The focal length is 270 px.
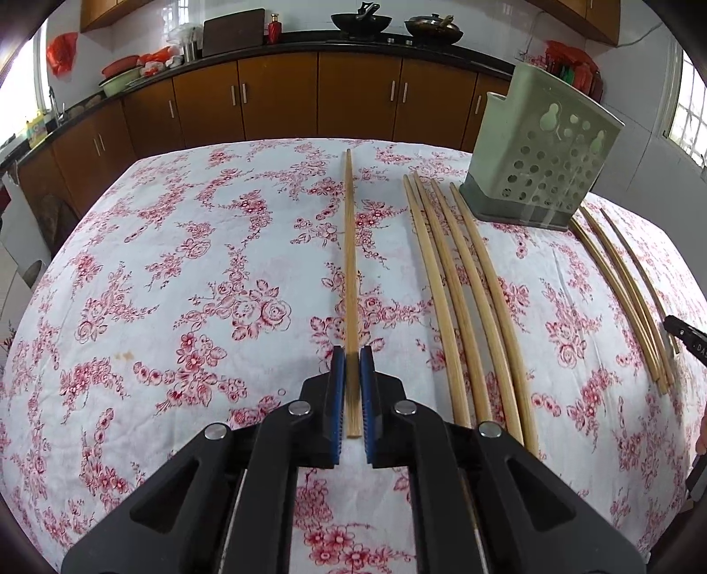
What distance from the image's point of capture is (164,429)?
0.095 m

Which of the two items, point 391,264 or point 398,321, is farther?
point 391,264

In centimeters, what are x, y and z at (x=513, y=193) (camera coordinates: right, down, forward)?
(13.7, -8.0, 19.4)

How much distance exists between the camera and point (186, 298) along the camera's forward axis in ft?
0.476

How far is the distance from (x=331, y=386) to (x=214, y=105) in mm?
1479

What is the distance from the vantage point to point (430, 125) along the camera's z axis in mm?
1156

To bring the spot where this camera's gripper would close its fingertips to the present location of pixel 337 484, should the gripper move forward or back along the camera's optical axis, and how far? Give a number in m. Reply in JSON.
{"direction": "back", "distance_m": 0.039}

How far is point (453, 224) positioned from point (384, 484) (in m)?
0.182

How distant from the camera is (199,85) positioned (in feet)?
2.948

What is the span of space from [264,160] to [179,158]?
0.455 ft

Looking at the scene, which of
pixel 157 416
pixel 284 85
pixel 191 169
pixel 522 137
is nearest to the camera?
pixel 157 416

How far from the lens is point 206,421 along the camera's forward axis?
10.3cm

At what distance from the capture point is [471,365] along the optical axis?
13.0 centimetres

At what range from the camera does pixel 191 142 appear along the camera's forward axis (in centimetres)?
114.2

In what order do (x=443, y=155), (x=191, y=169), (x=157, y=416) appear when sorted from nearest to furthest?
(x=157, y=416) → (x=191, y=169) → (x=443, y=155)

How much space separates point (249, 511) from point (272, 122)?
144.1 cm

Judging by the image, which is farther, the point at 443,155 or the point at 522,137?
the point at 443,155

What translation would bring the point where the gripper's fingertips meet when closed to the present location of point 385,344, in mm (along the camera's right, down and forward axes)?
(17, -5, 7)

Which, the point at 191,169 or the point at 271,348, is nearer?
the point at 271,348

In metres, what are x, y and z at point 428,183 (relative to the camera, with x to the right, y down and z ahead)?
(0.073, -0.100, 0.244)

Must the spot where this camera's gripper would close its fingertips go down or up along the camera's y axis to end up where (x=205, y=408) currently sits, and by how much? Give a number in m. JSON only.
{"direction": "down", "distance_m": 0.023}

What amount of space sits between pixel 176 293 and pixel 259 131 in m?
1.338

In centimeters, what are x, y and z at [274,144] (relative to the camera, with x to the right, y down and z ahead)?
(-9.1, -16.7, 27.9)

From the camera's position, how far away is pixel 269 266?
165 millimetres

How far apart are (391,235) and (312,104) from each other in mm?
1232

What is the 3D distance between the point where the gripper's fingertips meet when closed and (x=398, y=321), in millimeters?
34

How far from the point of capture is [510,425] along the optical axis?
107mm
